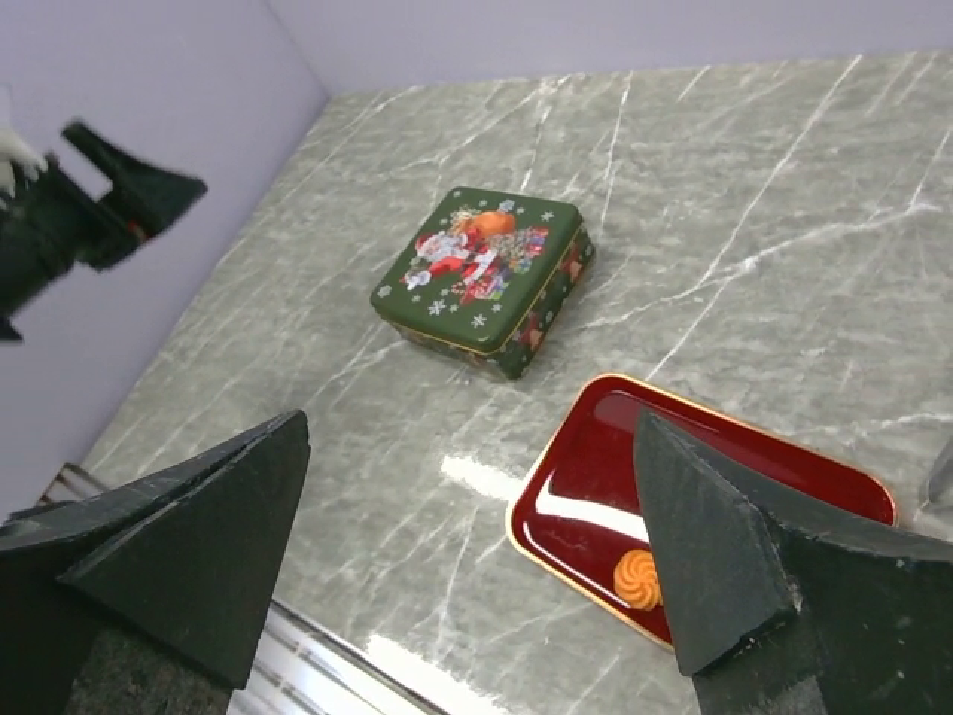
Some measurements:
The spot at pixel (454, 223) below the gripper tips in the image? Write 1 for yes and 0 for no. 0.
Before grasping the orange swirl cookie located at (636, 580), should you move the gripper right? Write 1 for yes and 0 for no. 1
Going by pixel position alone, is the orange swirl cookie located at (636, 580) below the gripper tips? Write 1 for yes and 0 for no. 1.
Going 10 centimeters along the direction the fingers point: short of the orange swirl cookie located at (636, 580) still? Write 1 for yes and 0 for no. 0
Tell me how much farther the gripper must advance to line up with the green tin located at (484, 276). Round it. About 0.33 meters, forward only.
